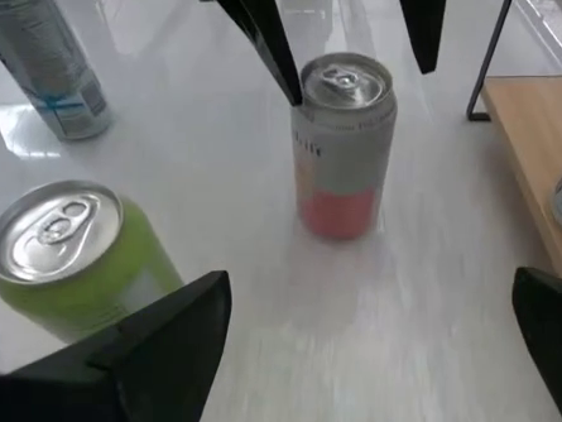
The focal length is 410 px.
If a robot that mixes up left and right were told to grab the one on the right in this view, which of the Sanzo can at [83, 269] or the tall can at [344, 119] would it grab?
1: the tall can 2: the Sanzo can
2
If the tall can at [344, 119] tows the Sanzo can at [83, 269] behind it, which way is the pair heading in the image, left or right?
1: left 2: right
2
